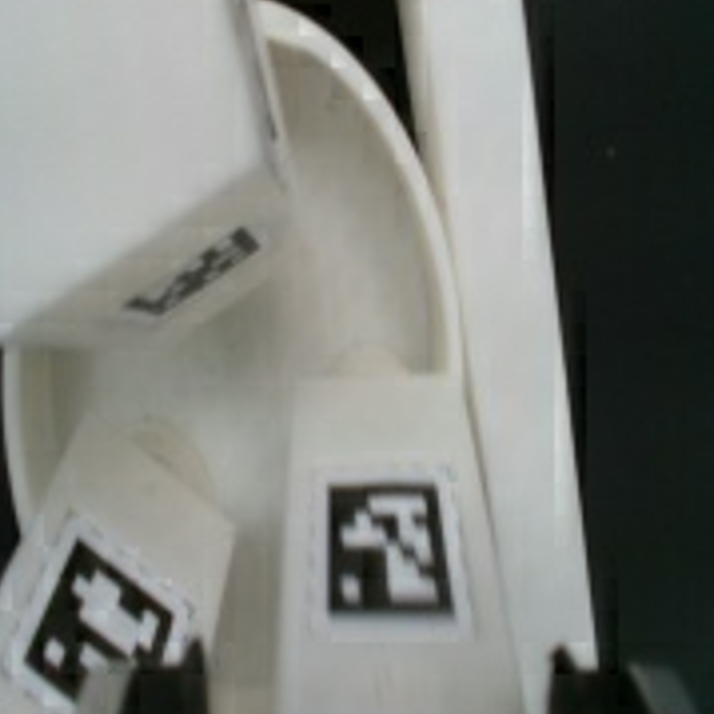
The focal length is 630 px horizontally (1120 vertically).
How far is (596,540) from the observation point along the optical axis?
18.4 centimetres

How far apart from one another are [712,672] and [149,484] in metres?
0.167

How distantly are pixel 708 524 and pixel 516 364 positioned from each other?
0.275 ft

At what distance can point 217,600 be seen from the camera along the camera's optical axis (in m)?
0.129

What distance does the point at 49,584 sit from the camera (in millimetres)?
109

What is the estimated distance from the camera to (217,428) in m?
0.160

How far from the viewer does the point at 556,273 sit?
172 mm

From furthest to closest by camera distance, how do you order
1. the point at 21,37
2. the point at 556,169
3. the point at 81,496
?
the point at 556,169, the point at 81,496, the point at 21,37

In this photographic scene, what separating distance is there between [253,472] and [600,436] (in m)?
0.097

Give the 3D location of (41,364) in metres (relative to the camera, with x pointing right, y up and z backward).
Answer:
(-0.074, -0.001, -0.147)

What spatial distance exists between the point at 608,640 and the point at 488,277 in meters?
0.088

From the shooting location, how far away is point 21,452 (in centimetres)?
13.7

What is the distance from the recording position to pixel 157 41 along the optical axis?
6.9cm

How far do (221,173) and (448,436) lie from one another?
46mm

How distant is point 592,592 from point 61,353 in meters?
0.150

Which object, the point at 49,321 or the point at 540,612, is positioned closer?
the point at 49,321

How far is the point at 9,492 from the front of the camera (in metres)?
0.166

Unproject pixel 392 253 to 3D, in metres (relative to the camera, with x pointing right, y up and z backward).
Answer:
(0.009, 0.014, -0.157)

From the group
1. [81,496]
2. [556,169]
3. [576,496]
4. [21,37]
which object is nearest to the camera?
[21,37]

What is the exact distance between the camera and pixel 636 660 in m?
0.190

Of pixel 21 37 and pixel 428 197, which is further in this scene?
pixel 428 197

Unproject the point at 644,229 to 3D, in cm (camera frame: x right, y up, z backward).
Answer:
(7.7, 1.9, -17.3)
